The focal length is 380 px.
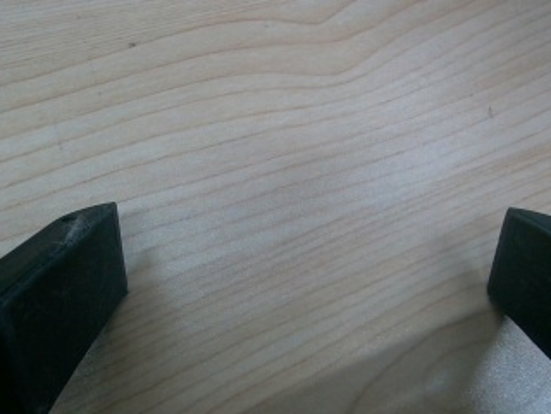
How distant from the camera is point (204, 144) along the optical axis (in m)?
0.116

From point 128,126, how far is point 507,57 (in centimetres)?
13.3

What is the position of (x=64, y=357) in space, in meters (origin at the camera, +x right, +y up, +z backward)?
(-0.038, -0.027, -0.067)

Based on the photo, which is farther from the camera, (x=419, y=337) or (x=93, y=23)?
(x=93, y=23)

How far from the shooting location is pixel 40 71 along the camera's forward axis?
0.416 feet

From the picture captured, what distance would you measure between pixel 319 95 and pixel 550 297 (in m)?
0.085

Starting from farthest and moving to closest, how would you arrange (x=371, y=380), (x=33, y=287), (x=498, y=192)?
(x=498, y=192), (x=371, y=380), (x=33, y=287)

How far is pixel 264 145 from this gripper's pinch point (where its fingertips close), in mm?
29

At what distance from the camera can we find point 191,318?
9.5cm

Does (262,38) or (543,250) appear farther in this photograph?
(262,38)

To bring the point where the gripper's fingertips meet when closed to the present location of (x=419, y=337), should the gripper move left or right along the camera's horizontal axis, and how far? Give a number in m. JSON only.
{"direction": "right", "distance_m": 0.027}

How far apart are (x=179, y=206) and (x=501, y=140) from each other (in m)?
0.102

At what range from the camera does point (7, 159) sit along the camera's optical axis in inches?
4.43

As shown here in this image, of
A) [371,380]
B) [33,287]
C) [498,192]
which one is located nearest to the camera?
[33,287]

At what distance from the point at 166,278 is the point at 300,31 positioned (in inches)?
3.88

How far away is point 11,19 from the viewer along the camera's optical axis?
0.449 feet

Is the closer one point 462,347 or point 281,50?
point 462,347

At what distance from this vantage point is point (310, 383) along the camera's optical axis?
0.089m

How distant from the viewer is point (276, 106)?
12.2 cm

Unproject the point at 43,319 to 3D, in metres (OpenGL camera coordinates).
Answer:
(-0.038, -0.019, -0.061)

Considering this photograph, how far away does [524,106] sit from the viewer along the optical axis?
123mm

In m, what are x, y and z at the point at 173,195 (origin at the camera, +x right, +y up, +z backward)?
(-0.030, 0.003, -0.109)

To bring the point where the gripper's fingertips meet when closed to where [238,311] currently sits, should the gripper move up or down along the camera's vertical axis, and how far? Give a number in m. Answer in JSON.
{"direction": "down", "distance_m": 0.019}

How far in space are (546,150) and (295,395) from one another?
105mm

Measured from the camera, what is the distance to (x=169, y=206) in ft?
0.352

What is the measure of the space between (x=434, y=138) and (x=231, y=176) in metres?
0.065

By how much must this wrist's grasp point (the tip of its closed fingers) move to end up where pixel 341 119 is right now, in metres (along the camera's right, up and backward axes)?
(0.013, 0.035, -0.007)
